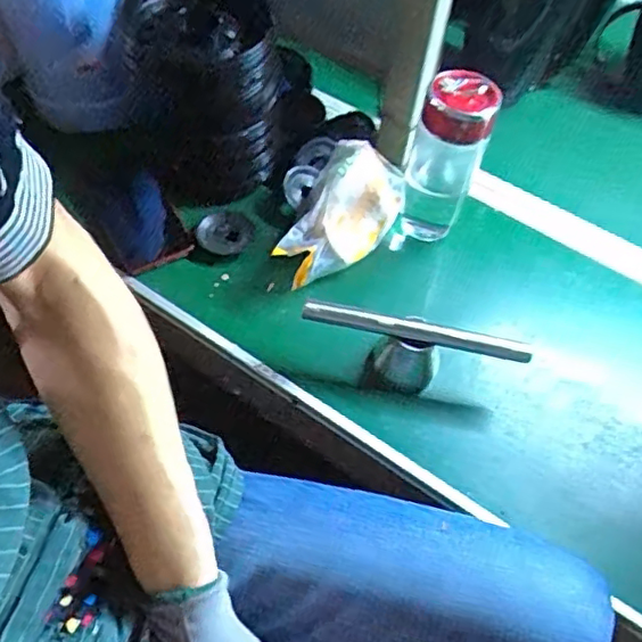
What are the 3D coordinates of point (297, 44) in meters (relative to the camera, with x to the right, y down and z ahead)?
(-0.029, -0.342, 0.786)

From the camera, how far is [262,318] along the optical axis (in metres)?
0.633

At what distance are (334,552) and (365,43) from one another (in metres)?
0.535

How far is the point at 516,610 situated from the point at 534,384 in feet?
0.783

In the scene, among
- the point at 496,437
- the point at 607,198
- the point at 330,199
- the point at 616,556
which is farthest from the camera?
the point at 607,198

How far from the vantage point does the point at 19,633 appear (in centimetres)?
34.4

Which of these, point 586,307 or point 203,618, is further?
point 586,307

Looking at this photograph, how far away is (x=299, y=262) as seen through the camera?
2.048ft

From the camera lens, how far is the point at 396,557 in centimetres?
43.9

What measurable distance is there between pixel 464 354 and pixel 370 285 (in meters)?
0.123

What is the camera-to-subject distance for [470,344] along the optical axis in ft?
1.818

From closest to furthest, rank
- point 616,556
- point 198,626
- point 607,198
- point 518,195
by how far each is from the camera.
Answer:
point 198,626 < point 616,556 < point 518,195 < point 607,198

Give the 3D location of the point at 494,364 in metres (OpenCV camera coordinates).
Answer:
(0.168, 0.042, 0.614)

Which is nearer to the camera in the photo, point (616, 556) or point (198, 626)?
point (198, 626)

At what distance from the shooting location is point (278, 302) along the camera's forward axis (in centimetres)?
63.7

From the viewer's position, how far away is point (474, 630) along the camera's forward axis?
0.435 meters

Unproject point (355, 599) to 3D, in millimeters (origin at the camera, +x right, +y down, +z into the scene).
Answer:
(24, 190, 434)

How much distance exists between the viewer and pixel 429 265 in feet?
2.239

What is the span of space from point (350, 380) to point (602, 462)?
0.787ft

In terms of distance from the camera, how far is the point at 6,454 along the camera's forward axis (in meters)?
0.367

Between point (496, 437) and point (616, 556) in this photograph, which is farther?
point (496, 437)

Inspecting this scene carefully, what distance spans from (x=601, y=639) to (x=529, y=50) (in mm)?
869
